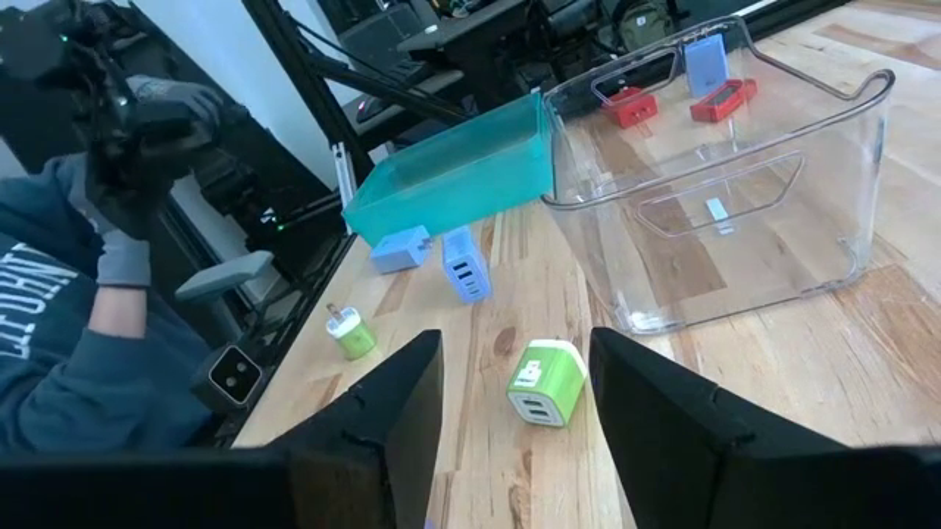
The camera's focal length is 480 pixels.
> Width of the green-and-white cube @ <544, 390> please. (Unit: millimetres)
roughly 37 millimetres
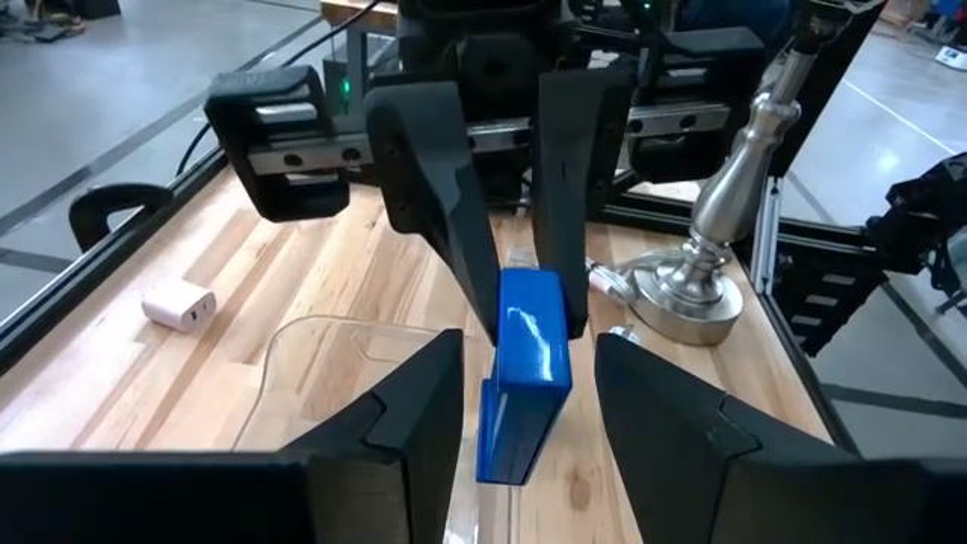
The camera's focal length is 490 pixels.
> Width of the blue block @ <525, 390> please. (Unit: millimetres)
roughly 17 millimetres
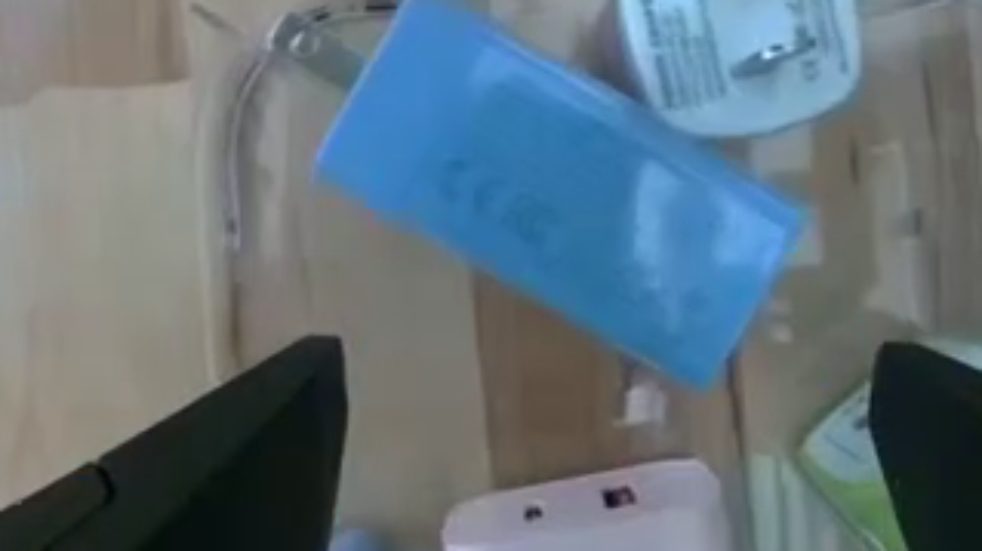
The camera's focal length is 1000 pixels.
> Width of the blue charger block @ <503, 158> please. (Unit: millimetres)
roughly 26 millimetres
